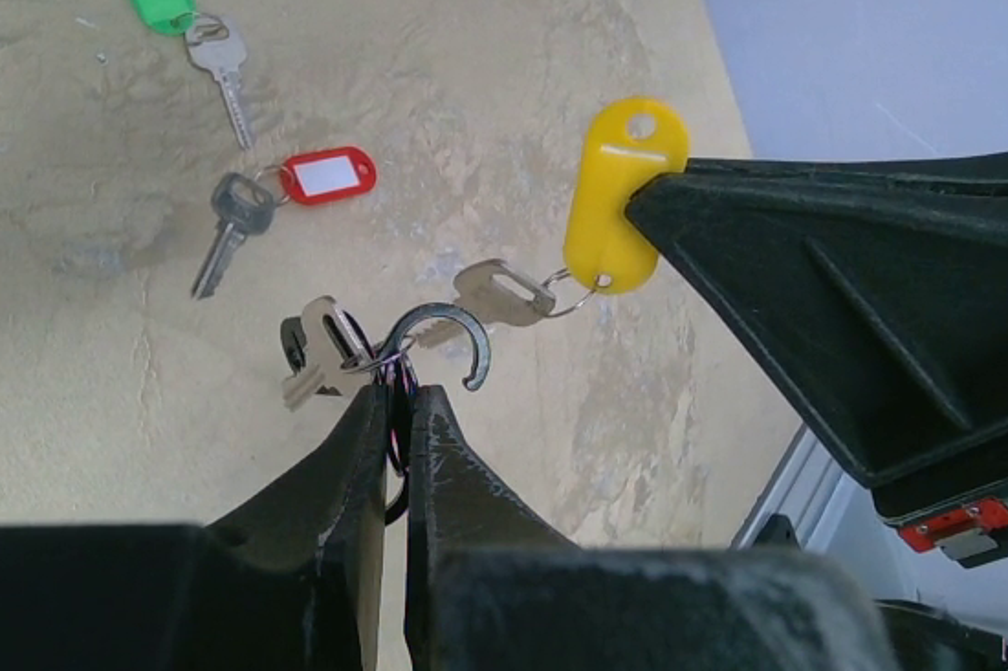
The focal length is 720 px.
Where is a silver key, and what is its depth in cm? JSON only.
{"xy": [217, 46], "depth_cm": 28.0}
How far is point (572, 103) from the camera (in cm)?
42.6
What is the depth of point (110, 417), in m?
0.242
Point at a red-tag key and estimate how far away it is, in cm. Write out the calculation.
Location: (327, 175)
Opposite edges: (323, 151), (333, 200)
Size in the image = sqrt((333 - 323)^2 + (200 - 151)^2) = 50 px
Actual size ≈ 2.1 cm
Depth = focal length * actual size / size in the image = 720 * 2.1 / 50 = 30.2 cm
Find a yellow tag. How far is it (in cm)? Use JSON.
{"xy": [636, 142], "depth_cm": 15.1}
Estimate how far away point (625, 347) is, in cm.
43.9
